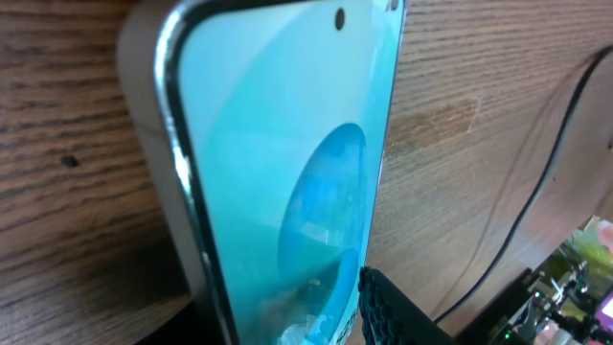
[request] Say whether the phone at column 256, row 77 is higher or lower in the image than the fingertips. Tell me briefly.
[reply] In the image, the phone at column 256, row 77 appears higher than the fingertips.
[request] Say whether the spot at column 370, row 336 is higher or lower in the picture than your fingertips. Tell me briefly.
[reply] In the picture, the spot at column 370, row 336 appears lower than the fingertips.
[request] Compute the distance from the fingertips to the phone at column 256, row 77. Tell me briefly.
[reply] Close to 6.5 centimetres.
